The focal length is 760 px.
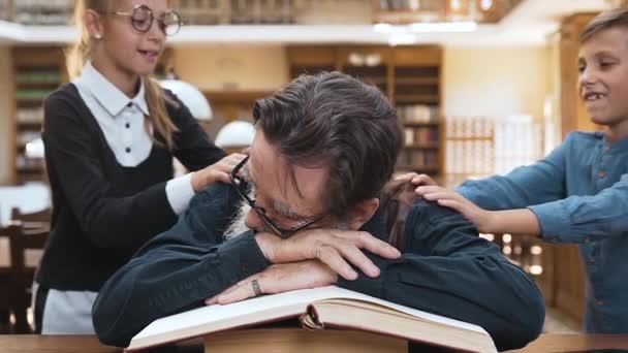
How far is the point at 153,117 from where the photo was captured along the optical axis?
1751 mm

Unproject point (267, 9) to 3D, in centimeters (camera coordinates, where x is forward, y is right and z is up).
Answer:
(1261, -78, 278)

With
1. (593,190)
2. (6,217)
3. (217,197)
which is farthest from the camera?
(6,217)

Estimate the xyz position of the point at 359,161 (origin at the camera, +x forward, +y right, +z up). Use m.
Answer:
(1.11, 0.07, 0.02)

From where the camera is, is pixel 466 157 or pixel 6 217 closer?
pixel 6 217

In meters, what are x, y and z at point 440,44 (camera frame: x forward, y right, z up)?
(13.04, 2.18, 2.27)

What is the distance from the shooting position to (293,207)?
3.72 ft

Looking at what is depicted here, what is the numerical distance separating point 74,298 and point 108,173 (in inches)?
11.1

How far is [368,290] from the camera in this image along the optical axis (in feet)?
3.53

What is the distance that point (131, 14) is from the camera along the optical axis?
169 cm

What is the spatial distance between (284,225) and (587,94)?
780 mm

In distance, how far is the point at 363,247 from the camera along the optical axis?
1115 mm

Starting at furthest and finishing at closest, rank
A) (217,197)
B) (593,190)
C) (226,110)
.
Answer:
(226,110)
(593,190)
(217,197)

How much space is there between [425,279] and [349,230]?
0.49ft

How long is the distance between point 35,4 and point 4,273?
1007cm

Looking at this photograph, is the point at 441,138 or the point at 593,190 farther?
the point at 441,138

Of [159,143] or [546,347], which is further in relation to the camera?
[159,143]

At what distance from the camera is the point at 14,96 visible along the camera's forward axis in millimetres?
13258

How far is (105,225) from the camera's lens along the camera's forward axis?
58.3 inches

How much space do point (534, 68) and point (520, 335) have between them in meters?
13.3

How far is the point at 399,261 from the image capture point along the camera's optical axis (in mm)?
1107

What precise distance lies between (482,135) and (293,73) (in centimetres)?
350

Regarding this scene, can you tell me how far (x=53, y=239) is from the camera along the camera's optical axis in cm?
168
